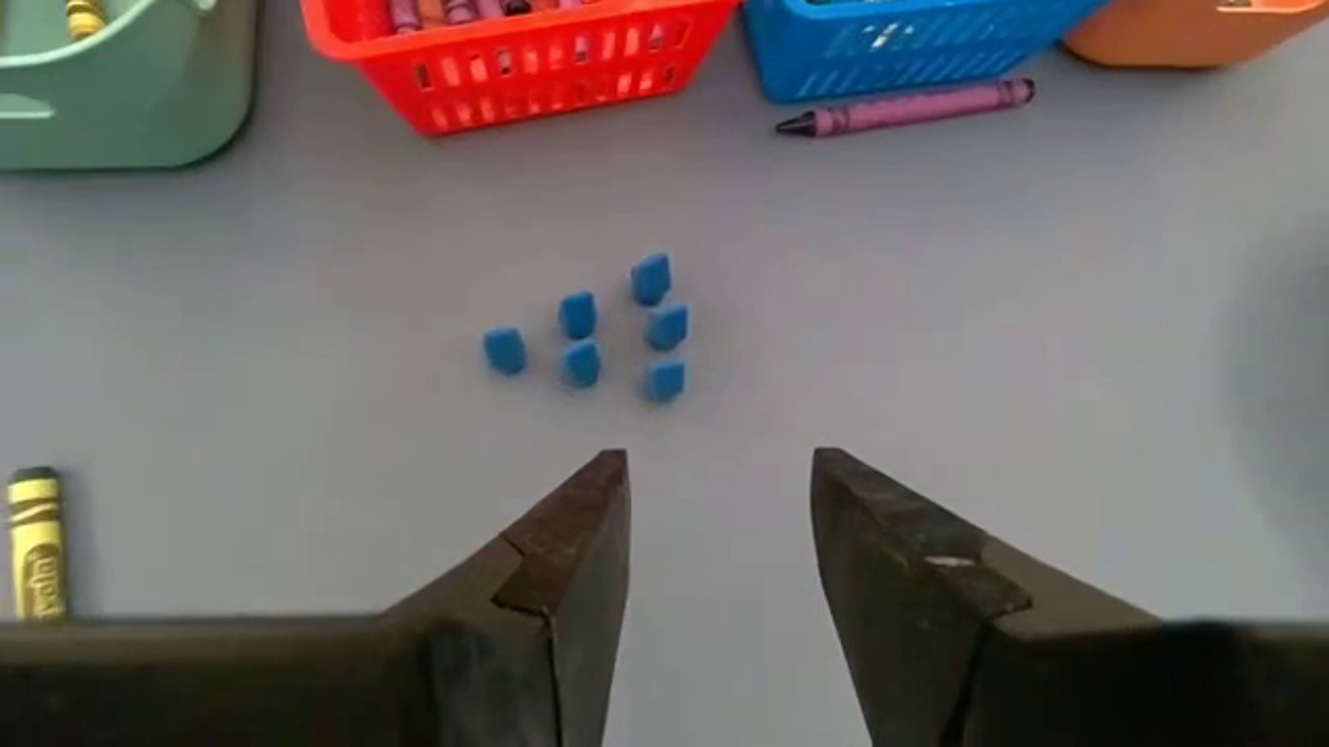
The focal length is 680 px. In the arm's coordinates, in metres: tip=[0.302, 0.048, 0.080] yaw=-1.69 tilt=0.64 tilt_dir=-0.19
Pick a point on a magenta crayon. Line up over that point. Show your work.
Magenta crayon: at (989, 96)
Going straight down, the gripper lands at: (686, 524)
Error right in the picture: about 0.103 m
Error up in the picture: about 0.141 m
Picture right, in the arm's axes = (cos(yaw), sin(yaw)) = (cos(-1.69), sin(-1.69)) = (-0.119, -0.993)
Picture up, in the arm's axes = (-sin(yaw), cos(yaw)) = (0.993, -0.119)
Move = error right * picture right + error up * picture up = 0.103 * (-0.119, -0.993) + 0.141 * (0.993, -0.119) = (0.128, -0.119) m
New position = tip + move = (0.302, 0.048) + (0.128, -0.119) = (0.430, -0.071) m
Distance to move = sqrt(0.128^2 + (-0.119)^2) = 0.175 m
Lined up before moving (within 0.02 m)? 0.175 >= 0.02, so no
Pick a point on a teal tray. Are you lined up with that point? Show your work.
Teal tray: at (127, 100)
Going straight down, the gripper lands at: (686, 524)
Error right in the picture: about -0.140 m
Error up in the picture: about 0.097 m
Picture right, in the arm's axes = (cos(yaw), sin(yaw)) = (cos(-1.69), sin(-1.69)) = (-0.119, -0.993)
Picture up, in the arm's axes = (-sin(yaw), cos(yaw)) = (0.993, -0.119)
Move = error right * picture right + error up * picture up = -0.140 * (-0.119, -0.993) + 0.097 * (0.993, -0.119) = (0.113, 0.127) m
New position = tip + move = (0.302, 0.048) + (0.113, 0.127) = (0.415, 0.175) m
Distance to move = sqrt(0.113^2 + 0.127^2) = 0.170 m
Lined up (within 0.02 m)? 0.170 >= 0.02, so no
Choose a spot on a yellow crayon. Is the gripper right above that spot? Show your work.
Yellow crayon: at (34, 484)
Going straight down, the gripper lands at: (686, 524)
Error right in the picture: about -0.167 m
Error up in the picture: about 0.008 m
Picture right, in the arm's axes = (cos(yaw), sin(yaw)) = (cos(-1.69), sin(-1.69)) = (-0.119, -0.993)
Picture up, in the arm's axes = (-sin(yaw), cos(yaw)) = (0.993, -0.119)
Move = error right * picture right + error up * picture up = -0.167 * (-0.119, -0.993) + 0.008 * (0.993, -0.119) = (0.028, 0.165) m
New position = tip + move = (0.302, 0.048) + (0.028, 0.165) = (0.330, 0.213) m
Distance to move = sqrt(0.028^2 + 0.165^2) = 0.167 m
Lined up (within 0.02 m)? 0.167 >= 0.02, so no
